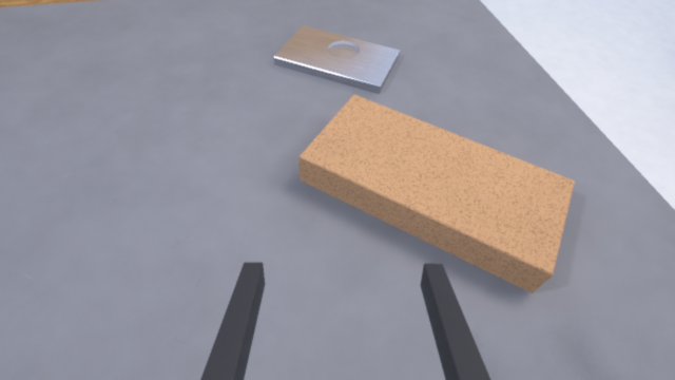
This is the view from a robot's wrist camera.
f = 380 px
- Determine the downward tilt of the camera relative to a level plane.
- Roughly 52°
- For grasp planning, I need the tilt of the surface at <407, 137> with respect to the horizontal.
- Roughly 0°
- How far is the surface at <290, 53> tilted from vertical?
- Roughly 90°
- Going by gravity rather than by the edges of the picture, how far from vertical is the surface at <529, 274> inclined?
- Roughly 0°
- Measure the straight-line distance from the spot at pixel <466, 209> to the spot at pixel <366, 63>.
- Roughly 7.6 in
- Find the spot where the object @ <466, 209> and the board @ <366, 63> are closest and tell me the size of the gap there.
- Roughly 1.7 in
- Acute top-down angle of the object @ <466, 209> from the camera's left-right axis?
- Roughly 30°
